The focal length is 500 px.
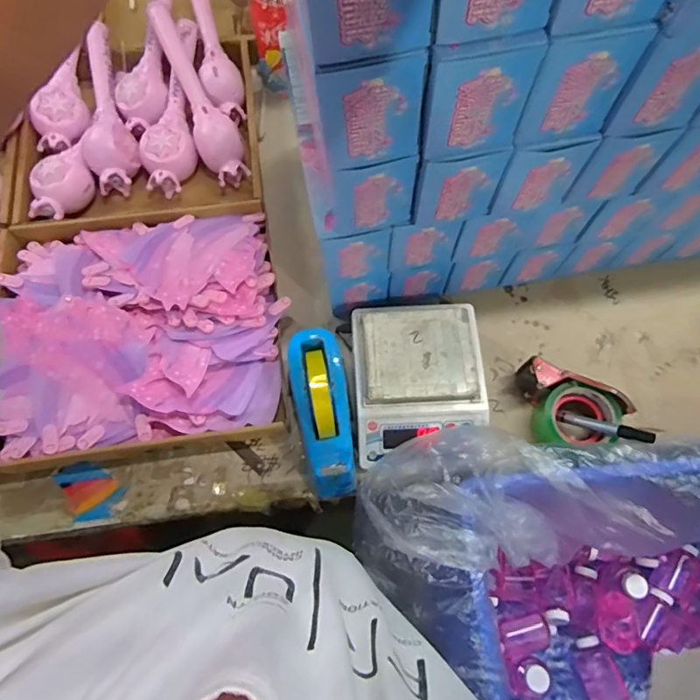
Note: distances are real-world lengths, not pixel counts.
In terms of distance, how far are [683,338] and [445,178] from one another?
1.671 feet

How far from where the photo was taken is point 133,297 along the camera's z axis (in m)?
0.683

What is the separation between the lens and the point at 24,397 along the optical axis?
637 mm

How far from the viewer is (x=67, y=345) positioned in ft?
2.130

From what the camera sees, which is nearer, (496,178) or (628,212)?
(496,178)

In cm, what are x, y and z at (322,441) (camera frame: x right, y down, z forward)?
(-3.5, 11.5, 62.9)

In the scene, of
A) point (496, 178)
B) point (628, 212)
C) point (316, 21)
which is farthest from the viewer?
point (628, 212)

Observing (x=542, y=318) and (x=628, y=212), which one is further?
(x=542, y=318)

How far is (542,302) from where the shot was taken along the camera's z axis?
30.89 inches

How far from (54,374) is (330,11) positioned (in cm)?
54.8

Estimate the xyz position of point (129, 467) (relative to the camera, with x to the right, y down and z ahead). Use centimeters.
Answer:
(-30.1, 16.1, 68.3)

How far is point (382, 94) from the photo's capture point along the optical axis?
0.400 metres

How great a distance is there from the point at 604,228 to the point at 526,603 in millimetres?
574

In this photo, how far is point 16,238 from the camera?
755 millimetres

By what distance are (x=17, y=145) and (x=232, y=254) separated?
1.344 feet

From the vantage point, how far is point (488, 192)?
53.5 centimetres

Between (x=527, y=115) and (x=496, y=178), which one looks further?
(x=496, y=178)

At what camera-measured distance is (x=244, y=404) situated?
675 mm

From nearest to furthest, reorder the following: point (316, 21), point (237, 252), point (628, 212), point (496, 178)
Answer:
point (316, 21) → point (496, 178) → point (628, 212) → point (237, 252)

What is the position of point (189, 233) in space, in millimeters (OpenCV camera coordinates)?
(-242, -176, 751)

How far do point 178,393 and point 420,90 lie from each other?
0.455 metres

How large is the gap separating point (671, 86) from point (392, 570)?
56.9 centimetres

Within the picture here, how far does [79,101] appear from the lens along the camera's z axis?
2.696ft
